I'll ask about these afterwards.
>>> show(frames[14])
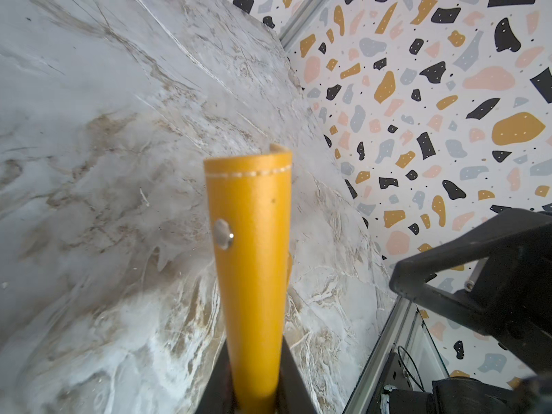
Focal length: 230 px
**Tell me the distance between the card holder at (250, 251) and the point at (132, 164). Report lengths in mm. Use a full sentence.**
As the crow flies, the card holder at (250, 251) to the point at (132, 164) is 220 mm.

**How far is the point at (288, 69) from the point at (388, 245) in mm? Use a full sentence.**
distance from the point at (288, 69) to the point at (388, 245) is roughly 494 mm

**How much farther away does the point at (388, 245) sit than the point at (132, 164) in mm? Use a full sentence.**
From the viewpoint, the point at (388, 245) is farther than the point at (132, 164) by approximately 419 mm.

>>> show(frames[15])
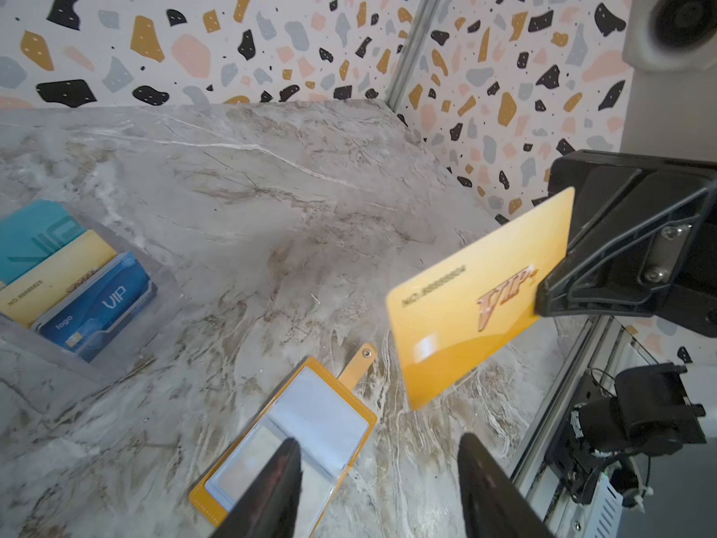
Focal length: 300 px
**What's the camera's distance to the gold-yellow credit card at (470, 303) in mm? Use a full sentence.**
The photo places the gold-yellow credit card at (470, 303) at a depth of 105 mm.

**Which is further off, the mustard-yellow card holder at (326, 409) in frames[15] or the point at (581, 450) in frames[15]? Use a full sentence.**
Of the pair the mustard-yellow card holder at (326, 409) in frames[15] and the point at (581, 450) in frames[15], the one farther out is the point at (581, 450) in frames[15].

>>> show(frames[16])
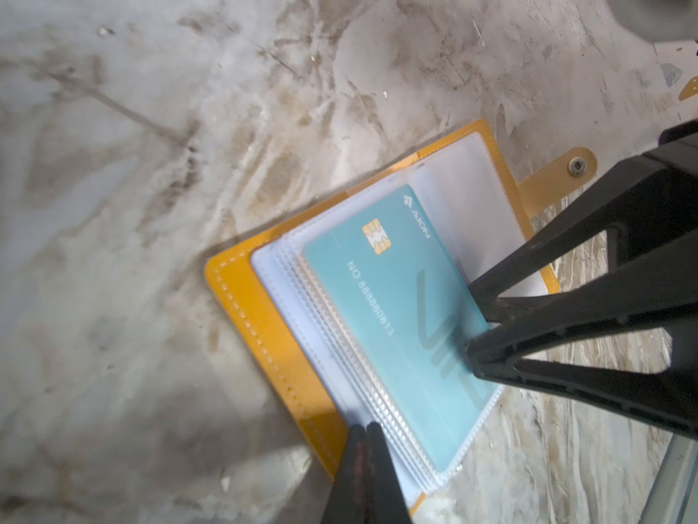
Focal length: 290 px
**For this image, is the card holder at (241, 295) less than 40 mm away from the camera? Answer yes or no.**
No.

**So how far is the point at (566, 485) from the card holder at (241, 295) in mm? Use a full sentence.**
From the point at (566, 485) to the card holder at (241, 295) it is 184 mm.

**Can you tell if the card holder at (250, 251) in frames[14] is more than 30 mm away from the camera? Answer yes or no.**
Yes.

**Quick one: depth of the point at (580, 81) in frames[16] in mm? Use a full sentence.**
The point at (580, 81) in frames[16] appears at a camera distance of 266 mm.

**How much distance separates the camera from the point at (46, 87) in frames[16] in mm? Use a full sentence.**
The scene depth at the point at (46, 87) in frames[16] is 85 mm.

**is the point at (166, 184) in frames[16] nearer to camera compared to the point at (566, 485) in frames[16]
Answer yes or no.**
Yes.

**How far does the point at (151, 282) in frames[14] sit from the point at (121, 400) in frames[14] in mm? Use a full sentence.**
The real-world distance between the point at (121, 400) in frames[14] and the point at (151, 282) in frames[14] is approximately 78 mm.

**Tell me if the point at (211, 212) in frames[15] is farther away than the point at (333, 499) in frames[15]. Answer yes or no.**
Yes.

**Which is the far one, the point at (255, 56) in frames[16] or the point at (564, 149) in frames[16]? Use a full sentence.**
In terms of distance to the camera, between the point at (255, 56) in frames[16] and the point at (564, 149) in frames[16] the larger belongs to the point at (564, 149) in frames[16].

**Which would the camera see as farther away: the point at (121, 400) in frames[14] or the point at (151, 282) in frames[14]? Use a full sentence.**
Of the point at (121, 400) in frames[14] and the point at (151, 282) in frames[14], the one sitting further away is the point at (151, 282) in frames[14].

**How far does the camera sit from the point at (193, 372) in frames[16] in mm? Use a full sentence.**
From the look of it, the point at (193, 372) in frames[16] is 84 mm from the camera.

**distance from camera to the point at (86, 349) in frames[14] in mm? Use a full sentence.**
The distance between the lens and the point at (86, 349) in frames[14] is 144 mm.

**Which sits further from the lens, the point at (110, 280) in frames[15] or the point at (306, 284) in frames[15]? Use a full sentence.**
Measured from the camera, the farther of the point at (306, 284) in frames[15] and the point at (110, 280) in frames[15] is the point at (306, 284) in frames[15].

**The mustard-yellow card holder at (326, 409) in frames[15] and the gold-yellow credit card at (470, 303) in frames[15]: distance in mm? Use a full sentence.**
The direct distance between the mustard-yellow card holder at (326, 409) in frames[15] and the gold-yellow credit card at (470, 303) in frames[15] works out to 265 mm.

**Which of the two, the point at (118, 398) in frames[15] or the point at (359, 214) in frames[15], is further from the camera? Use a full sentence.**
Comparing how far the point at (118, 398) in frames[15] and the point at (359, 214) in frames[15] are from the camera, the farther is the point at (359, 214) in frames[15].

